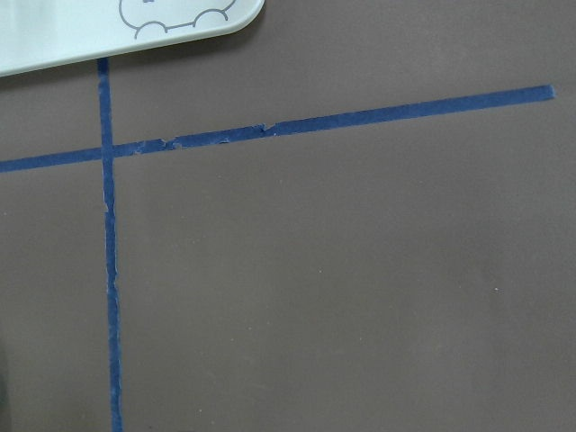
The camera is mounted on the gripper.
Q1. For this photo, is the surface at (x=2, y=127) or the surface at (x=291, y=287) closer to the camera?
A1. the surface at (x=291, y=287)

Q2. I need to know if the surface at (x=494, y=84) is closer than 49cm to the camera. Reply YES or NO.
A2. YES

Q3. camera to the surface at (x=537, y=49) distance pls
Roughly is fine.
A3. Somewhere near 28cm.

Q4. Tell me the distance between the camera and the surface at (x=508, y=283). Roughly is fine.
A4. Roughly 27cm from the viewpoint.

Q5. What's the z-distance of the surface at (x=22, y=281) from the camera? Roughly is fine.
A5. Estimated at 35cm.

Q6. For this image, is the surface at (x=263, y=139) less than 24cm away from the camera? Reply YES or NO.
A6. NO

Q7. how far between the surface at (x=494, y=84) and the surface at (x=2, y=127)
Roughly is fine.
A7. It comes to 39cm.

